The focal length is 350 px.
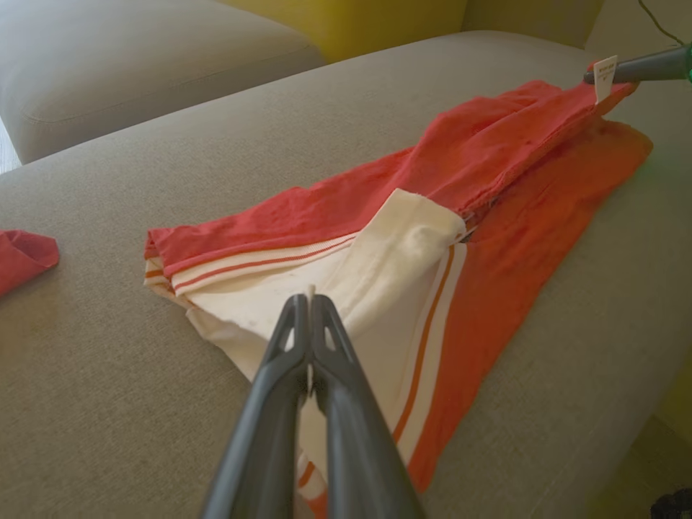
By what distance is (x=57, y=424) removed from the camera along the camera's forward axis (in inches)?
6.21

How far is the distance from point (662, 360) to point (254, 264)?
0.28 m

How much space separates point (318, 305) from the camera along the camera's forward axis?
9.8 centimetres

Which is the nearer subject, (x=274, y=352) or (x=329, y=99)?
(x=274, y=352)

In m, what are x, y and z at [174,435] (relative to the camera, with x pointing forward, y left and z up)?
(0.163, 0.082, -0.085)

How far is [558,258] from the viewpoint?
261 mm

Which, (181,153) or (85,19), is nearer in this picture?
(181,153)

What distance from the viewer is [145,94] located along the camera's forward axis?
50.4 cm

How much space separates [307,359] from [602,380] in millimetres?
228

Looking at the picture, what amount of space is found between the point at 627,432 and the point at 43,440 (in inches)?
12.58

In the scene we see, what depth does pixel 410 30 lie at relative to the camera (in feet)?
2.39

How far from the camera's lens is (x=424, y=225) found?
182mm

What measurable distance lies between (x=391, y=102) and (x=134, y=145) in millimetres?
274

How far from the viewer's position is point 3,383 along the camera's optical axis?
16.5 centimetres

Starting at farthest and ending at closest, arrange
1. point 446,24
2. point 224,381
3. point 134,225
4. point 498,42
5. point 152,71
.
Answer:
point 446,24
point 498,42
point 152,71
point 134,225
point 224,381

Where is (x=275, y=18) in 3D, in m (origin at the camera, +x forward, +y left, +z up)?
(0.830, 0.172, 0.594)

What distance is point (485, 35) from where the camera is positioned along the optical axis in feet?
2.14

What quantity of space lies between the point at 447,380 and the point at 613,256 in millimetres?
196

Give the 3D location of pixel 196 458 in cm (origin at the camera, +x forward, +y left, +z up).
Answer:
(15.9, 7.0, -9.3)

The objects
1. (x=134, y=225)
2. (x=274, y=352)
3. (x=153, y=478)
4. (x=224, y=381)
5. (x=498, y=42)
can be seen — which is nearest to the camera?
(x=274, y=352)

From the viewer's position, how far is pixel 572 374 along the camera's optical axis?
0.23m

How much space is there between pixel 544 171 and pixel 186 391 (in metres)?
0.30
